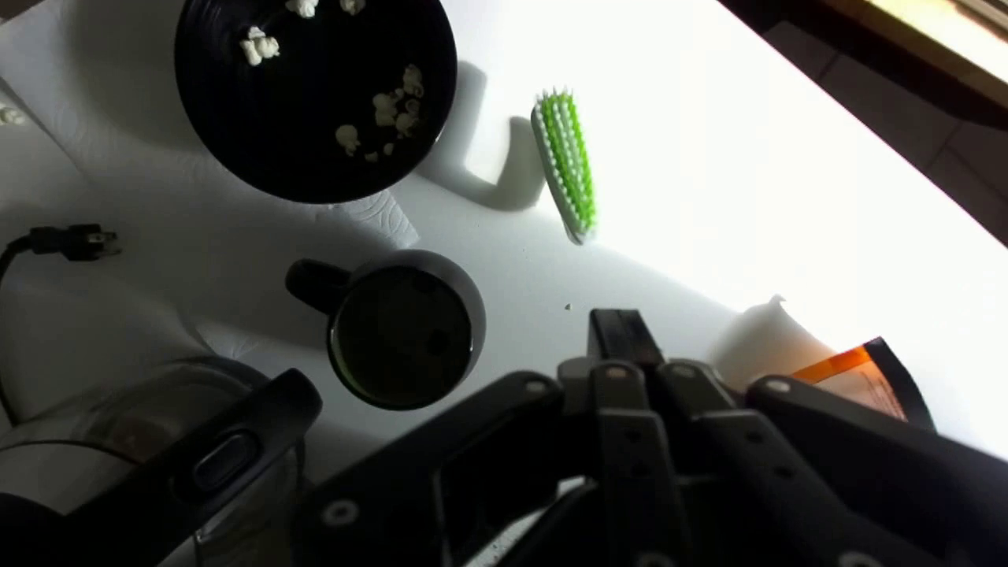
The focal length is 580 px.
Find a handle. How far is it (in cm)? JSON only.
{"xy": [127, 528], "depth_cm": 21.9}
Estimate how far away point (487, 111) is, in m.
0.444
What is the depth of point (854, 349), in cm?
45.1
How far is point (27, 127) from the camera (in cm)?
42.0
